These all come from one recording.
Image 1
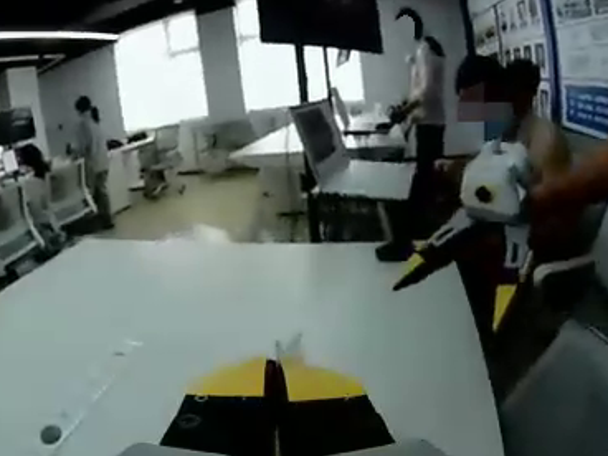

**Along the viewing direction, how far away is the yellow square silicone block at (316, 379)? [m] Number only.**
0.09

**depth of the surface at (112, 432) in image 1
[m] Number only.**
0.38

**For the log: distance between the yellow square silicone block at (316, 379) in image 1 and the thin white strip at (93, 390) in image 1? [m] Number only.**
0.54

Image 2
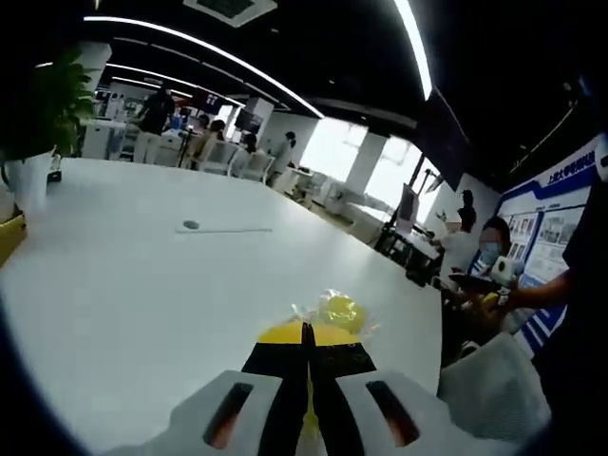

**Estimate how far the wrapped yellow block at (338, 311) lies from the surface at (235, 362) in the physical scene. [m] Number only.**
0.17

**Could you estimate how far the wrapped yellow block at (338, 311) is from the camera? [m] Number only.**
0.29

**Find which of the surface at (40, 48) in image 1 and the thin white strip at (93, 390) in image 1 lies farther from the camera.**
surface at (40, 48) in image 1

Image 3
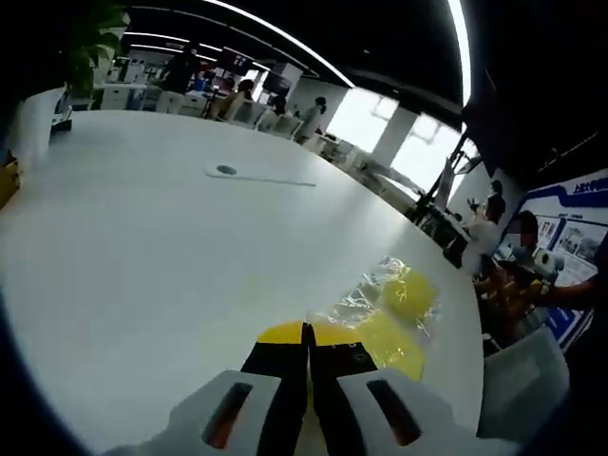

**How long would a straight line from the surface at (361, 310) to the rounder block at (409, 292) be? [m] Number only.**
0.07

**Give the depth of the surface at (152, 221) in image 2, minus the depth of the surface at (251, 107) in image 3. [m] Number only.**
-1.70

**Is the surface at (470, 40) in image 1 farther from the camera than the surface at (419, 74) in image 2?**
Yep

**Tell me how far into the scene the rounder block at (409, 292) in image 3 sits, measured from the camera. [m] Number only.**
0.22

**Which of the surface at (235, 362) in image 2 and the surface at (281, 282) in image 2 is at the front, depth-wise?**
surface at (235, 362) in image 2

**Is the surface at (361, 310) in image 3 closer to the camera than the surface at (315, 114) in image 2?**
Yep

